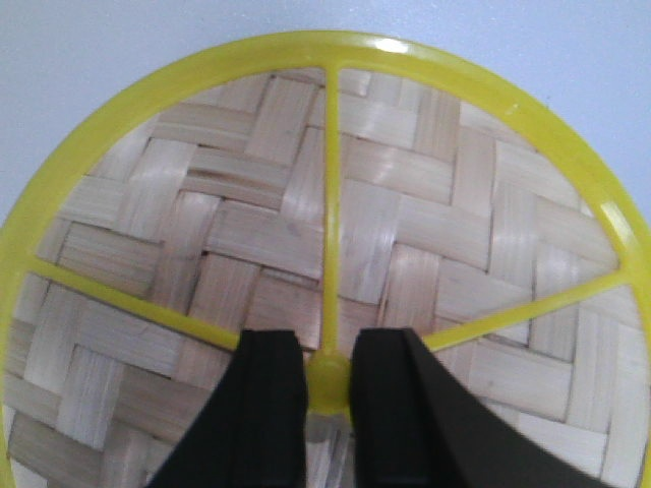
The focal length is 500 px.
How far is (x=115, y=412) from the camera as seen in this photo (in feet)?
0.414

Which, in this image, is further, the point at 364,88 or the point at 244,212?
the point at 364,88

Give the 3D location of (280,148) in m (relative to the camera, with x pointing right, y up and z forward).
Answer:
(-0.013, 0.025, 0.151)

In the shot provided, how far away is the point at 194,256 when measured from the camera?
5.44 inches

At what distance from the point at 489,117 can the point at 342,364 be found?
0.104m

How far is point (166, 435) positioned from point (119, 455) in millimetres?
12

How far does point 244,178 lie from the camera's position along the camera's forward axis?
14.7 centimetres

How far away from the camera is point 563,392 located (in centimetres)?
13.6

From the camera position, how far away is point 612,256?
15.7cm

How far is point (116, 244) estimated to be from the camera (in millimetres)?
141

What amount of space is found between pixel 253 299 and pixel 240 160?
0.043 m

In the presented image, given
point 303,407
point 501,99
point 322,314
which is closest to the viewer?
point 303,407

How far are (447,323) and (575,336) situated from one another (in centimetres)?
3.8

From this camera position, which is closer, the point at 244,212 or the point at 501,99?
the point at 244,212

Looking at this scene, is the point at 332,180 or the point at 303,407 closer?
the point at 303,407

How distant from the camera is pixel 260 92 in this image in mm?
163

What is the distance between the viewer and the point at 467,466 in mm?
70

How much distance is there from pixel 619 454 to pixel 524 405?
0.029m

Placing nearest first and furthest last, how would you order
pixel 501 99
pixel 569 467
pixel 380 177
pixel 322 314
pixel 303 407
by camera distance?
pixel 569 467 < pixel 303 407 < pixel 322 314 < pixel 380 177 < pixel 501 99

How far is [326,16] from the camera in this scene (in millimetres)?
269

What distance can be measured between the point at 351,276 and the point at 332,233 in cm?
1.3

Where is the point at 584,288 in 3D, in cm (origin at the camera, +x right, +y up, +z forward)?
(7.8, -1.7, 15.0)

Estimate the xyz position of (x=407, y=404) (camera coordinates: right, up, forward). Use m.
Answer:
(0.015, -0.031, 0.091)
